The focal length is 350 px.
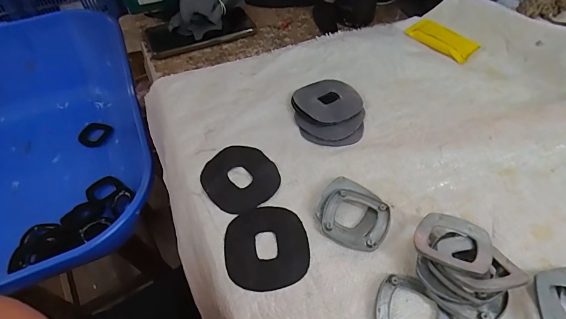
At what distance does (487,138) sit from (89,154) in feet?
2.349

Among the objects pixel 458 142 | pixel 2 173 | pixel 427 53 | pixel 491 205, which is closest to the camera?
pixel 491 205

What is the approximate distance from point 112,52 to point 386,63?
0.580 metres

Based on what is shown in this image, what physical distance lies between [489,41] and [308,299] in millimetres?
455

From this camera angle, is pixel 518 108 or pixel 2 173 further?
pixel 2 173

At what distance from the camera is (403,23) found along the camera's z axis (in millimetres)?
569

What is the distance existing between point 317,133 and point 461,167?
16.2 cm

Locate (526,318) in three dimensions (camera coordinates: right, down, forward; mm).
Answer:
(200, 130, 287)

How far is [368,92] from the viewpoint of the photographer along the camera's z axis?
0.465 metres

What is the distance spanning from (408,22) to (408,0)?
0.112 meters

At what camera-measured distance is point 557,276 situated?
0.295 metres

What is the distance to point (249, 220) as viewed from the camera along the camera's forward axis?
1.134ft

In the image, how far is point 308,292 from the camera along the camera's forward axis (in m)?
0.304

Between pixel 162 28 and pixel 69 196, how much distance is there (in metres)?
0.385

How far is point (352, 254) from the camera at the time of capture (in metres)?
0.326

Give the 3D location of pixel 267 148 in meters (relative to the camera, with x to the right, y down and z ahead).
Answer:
(-0.019, -0.013, 0.407)

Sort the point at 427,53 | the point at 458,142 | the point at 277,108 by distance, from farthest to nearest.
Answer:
the point at 427,53
the point at 277,108
the point at 458,142

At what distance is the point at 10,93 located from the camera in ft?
2.619

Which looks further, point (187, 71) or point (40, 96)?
point (40, 96)

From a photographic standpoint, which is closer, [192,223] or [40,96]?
[192,223]

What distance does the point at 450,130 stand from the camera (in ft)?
1.365

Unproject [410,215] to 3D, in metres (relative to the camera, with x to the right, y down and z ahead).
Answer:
(0.128, 0.056, 0.349)

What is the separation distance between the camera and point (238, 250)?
12.85 inches
